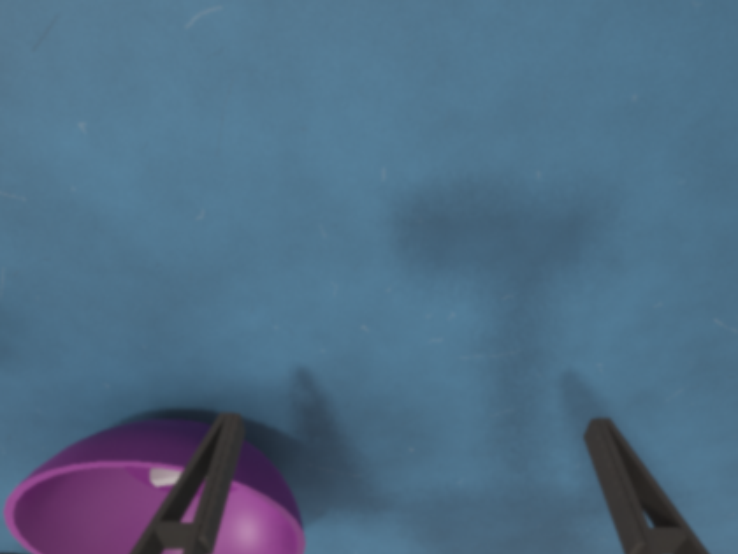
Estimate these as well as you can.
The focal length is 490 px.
Operator: Given point (169, 349) and the bowl located at (123, 502), return the one farther from the camera.
Robot: the bowl located at (123, 502)
Operator: At what distance from the camera does point (146, 7) appear (cm)? Roughly is fine. Spell it out.
Robot: eleven centimetres
Operator: Camera-to-point (691, 104) range (cm)? Roughly is fine. Spell it out.
Robot: twelve centimetres
Operator: Between point (445, 528) and point (271, 523), which is at greater depth?
Robot: point (445, 528)
